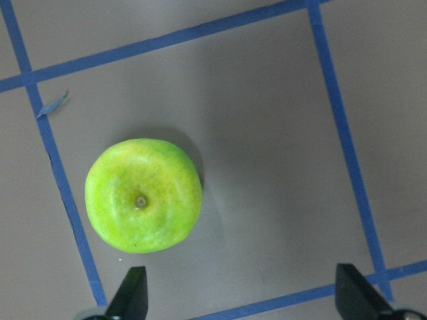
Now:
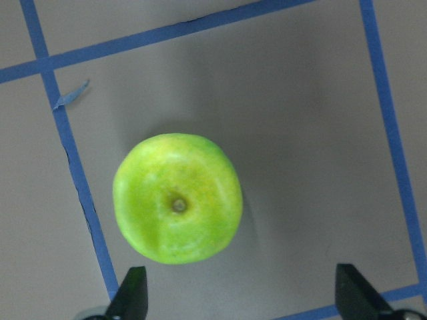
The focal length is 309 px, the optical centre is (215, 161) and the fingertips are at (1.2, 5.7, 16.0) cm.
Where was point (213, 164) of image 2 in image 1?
[171, 166]
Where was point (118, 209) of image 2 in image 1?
[88, 205]
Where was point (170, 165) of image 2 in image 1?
[133, 166]
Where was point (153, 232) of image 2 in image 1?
[117, 225]
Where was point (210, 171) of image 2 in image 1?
[168, 171]
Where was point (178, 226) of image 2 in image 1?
[139, 220]
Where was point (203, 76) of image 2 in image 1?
[169, 87]
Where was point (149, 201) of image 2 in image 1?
[114, 198]
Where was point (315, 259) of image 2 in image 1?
[275, 250]
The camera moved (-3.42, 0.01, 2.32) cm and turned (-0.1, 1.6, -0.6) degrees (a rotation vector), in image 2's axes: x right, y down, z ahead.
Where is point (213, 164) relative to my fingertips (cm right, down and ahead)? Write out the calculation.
In image 1: (171, 166)
Lens distortion: small
With the camera's turn undone = (171, 166) rotated by (0.1, -1.6, 0.6) degrees = (162, 165)
Shift in x = 162 - 213 = -51 px
Pixels from centre = 162 - 215 = -53 px
Depth = (focal length * move right - pixels from centre * move ahead) / shift = (309 * (-3.42) - (-53) * 2.32) / (-51) = (-1056.78 - (-122.96)) / (-51) = -933.82 / (-51) = 18.3 cm
Right of the camera = (x - centre x) * depth / focal length = (213 - 215) * 18.3 / 309 = -0.1 cm
Down from the camera = (y - centre y) * depth / focal length = (164 - 161) * 18.3 / 309 = 0.2 cm
From the fingertips = (right, down, depth) - fingertips = (-0.1, 0.2, 18.3) - (1.2, 5.7, 16.0) = (-1.3, -5.5, 2.3) cm
Between the fingers? no
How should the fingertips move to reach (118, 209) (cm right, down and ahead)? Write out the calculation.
In image 1: (88, 205)
Lens distortion: small
With the camera's turn undone = (88, 205) rotated by (0.1, -1.6, 0.6) degrees = (77, 204)
Shift in x = 77 - 118 = -41 px
Pixels from centre = 77 - 215 = -138 px
Depth = (focal length * move right - pixels from centre * move ahead) / shift = (309 * (-3.42) - (-138) * 2.32) / (-41) = (-1056.78 - (-320.16)) / (-41) = -736.62 / (-41) = 18.0 cm
Right of the camera = (x - centre x) * depth / focal length = (118 - 215) * 18.0 / 309 = -5.7 cm
Down from the camera = (y - centre y) * depth / focal length = (209 - 161) * 18.0 / 309 = 2.8 cm
From the fingertips = (right, down, depth) - fingertips = (-5.7, 2.8, 18.0) - (1.2, 5.7, 16.0) = (-6.9, -2.9, 2.0) cm
Between the fingers? no
